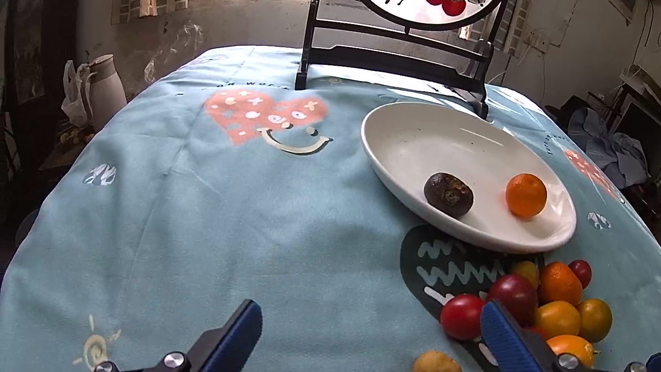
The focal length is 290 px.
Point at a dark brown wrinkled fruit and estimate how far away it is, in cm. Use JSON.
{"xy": [445, 192], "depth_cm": 22.5}
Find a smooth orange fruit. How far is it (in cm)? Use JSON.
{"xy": [526, 192], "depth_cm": 25.0}
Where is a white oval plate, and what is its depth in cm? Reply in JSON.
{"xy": [410, 141], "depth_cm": 32.7}
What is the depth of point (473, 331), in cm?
15.9
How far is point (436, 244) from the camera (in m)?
0.22
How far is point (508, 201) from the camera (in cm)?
26.9
